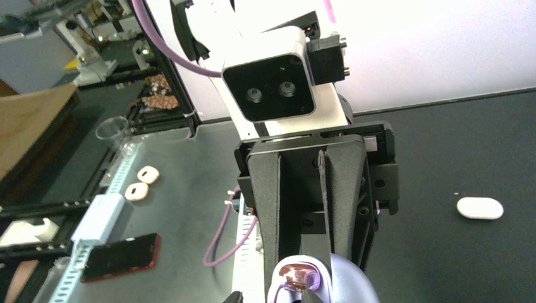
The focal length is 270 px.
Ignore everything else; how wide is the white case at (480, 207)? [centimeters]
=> 3.9 cm
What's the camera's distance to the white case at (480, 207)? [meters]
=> 0.482 m
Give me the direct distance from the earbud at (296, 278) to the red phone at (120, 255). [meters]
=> 0.575 m
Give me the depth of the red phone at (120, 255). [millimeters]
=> 564 mm
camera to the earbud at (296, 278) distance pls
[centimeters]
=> 11.1 cm
